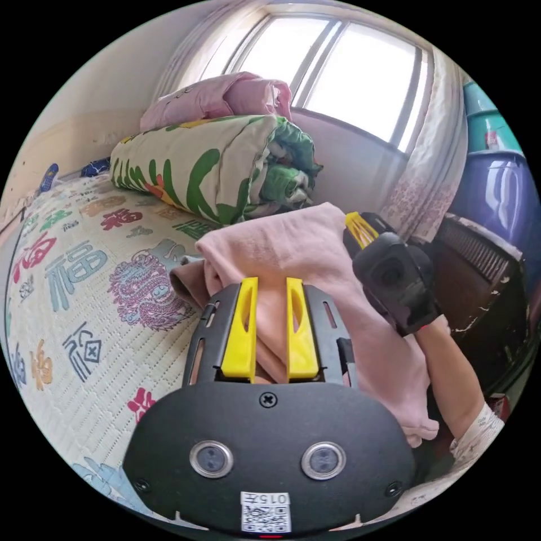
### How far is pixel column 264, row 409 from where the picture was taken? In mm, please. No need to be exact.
42 mm or so.

